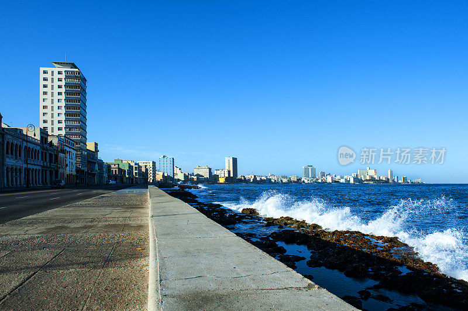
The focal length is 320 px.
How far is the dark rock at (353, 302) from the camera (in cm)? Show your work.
Opposite edges: (340, 298), (362, 309)
True size ≈ 44.1 cm
Size in the image = √((362 - 340)² + (309 - 298)²) = 25 px
Distance = focal length × true size / size in the image = 320 × 44.1 / 25 = 564.5 cm
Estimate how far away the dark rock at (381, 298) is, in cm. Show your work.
Opposite edges: (372, 295), (391, 300)
True size ≈ 37.6 cm
Size in the image = √((391 - 372)² + (300 - 295)²) = 20 px
Distance = focal length × true size / size in the image = 320 × 37.6 / 20 = 601.6 cm
